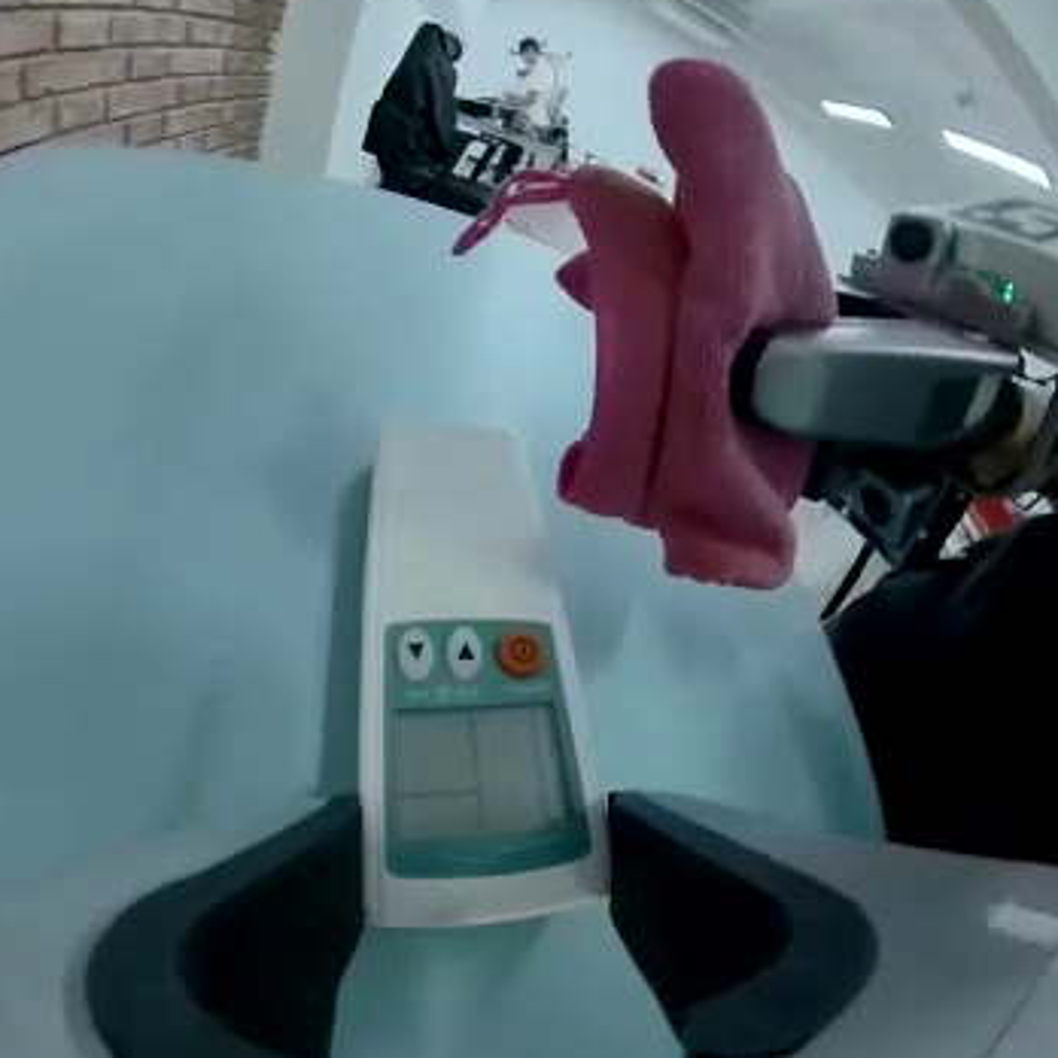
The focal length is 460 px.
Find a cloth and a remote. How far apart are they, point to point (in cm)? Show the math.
Cloth: at (697, 326), depth ≈ 8.7 cm
Remote: at (466, 694), depth ≈ 10.0 cm
Offset in the image plane ≈ 9.4 cm
Depth offset = 10.0 - 8.7 = 1.3 cm
Total distance = √(offset in the image plane² + depth offset²) = √(9.4² + 1.3²) = 9.5 cm
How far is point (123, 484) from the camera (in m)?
0.128
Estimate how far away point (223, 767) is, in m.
0.099
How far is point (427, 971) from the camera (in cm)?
8.8
